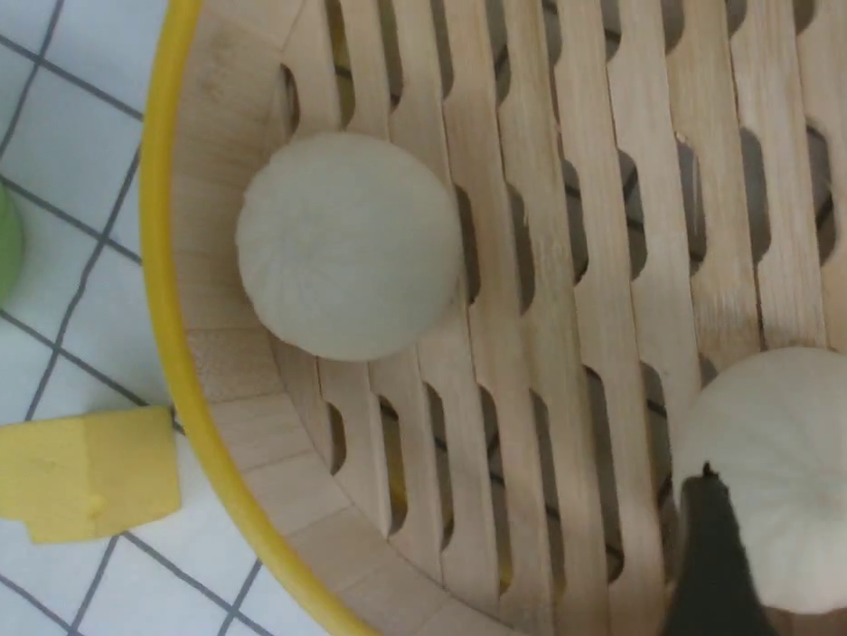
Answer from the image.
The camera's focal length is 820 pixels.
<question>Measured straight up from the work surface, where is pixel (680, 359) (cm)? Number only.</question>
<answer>2.7</answer>
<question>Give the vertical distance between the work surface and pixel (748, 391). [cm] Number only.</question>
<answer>6.0</answer>
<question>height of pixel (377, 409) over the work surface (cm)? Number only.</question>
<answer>3.0</answer>
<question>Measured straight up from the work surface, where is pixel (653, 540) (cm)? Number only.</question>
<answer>2.4</answer>
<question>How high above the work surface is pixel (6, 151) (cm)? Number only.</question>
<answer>0.0</answer>
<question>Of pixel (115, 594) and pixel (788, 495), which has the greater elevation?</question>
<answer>pixel (788, 495)</answer>
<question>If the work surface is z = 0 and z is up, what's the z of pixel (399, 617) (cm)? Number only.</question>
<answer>5.7</answer>
